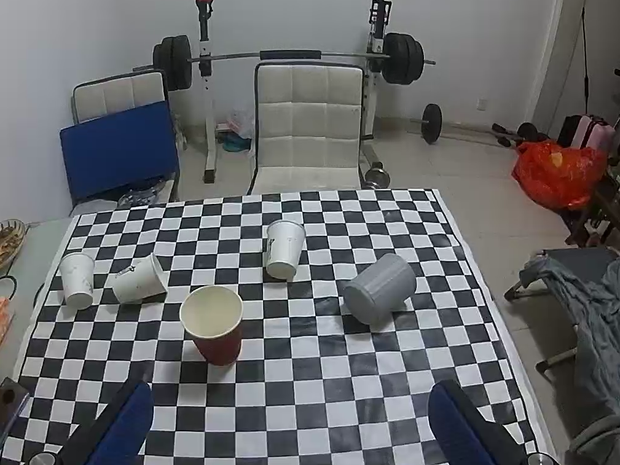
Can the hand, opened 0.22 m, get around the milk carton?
not found
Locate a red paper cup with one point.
(x=215, y=325)
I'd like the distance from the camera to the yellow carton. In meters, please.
not in frame
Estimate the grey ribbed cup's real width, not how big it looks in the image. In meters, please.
around 0.130 m
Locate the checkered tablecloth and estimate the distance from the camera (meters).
(x=292, y=414), 0.538 m
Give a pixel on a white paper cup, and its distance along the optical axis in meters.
(x=136, y=278), 0.629 m
